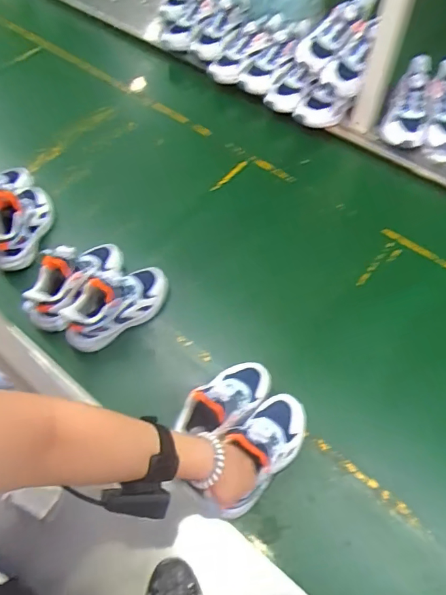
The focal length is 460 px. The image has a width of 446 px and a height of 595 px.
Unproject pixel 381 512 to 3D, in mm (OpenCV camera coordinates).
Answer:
(226, 308, 659)

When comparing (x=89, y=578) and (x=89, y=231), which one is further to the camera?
(x=89, y=231)

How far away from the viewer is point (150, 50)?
1.26 metres

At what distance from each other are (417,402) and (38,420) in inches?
24.51

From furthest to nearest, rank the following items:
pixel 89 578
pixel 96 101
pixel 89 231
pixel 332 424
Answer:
pixel 96 101 > pixel 89 231 > pixel 332 424 > pixel 89 578

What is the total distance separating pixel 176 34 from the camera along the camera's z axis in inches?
46.25

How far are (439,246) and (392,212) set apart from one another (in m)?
0.12

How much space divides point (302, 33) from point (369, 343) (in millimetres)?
764

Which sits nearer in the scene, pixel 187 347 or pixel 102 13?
pixel 187 347

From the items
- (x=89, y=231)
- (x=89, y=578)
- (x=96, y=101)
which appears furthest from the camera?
(x=96, y=101)

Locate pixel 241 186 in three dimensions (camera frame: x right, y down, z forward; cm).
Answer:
(4.1, -24.3, 100.7)

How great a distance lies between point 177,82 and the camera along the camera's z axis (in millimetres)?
1180

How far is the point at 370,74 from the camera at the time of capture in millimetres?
954

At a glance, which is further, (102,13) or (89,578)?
(102,13)

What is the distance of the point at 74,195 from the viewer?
99.7 cm

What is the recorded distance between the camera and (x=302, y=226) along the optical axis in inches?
36.86

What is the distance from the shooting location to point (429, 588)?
0.60 metres

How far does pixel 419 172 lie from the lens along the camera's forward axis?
3.295 ft

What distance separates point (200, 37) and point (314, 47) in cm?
33.5

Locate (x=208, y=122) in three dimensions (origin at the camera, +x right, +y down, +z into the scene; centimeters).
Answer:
(-3.8, -45.0, 118.7)

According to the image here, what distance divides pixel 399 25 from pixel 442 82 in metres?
0.19

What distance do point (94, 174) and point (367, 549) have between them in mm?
882

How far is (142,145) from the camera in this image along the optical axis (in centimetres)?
107.4
